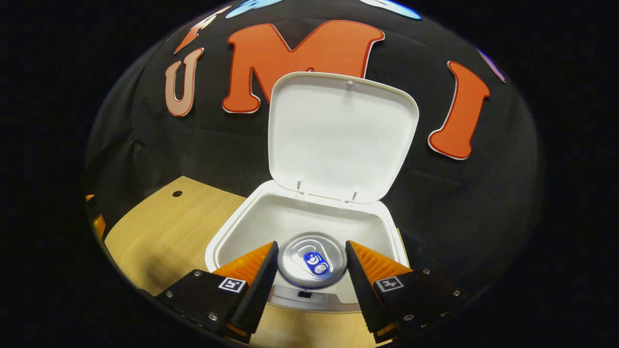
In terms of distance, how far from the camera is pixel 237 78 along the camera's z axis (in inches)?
10.05

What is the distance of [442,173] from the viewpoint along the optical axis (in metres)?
0.296

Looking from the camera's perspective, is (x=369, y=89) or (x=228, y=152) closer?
(x=369, y=89)

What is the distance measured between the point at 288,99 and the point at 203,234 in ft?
1.590

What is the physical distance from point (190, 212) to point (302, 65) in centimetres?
61.6

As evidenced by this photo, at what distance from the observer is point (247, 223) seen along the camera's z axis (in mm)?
179

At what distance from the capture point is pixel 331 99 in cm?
15.9

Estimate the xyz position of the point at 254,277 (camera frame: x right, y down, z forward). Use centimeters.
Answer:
(-3.7, 7.3, 7.8)

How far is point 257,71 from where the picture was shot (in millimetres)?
240

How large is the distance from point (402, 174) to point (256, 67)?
43.7cm

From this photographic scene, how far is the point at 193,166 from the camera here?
1.745ft

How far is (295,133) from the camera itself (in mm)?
195

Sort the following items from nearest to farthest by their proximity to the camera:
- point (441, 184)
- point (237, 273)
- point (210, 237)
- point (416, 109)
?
point (237, 273)
point (416, 109)
point (441, 184)
point (210, 237)

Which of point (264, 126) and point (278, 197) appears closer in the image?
point (278, 197)

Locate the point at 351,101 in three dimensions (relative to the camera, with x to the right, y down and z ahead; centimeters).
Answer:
(4.7, -10.1, 15.5)

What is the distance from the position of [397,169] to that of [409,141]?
0.154 feet

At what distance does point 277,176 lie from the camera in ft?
0.774

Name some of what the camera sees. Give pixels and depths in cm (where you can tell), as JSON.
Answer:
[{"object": "raised lid", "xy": [341, 135], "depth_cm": 18.3}, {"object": "blue pop can", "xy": [313, 258]}]
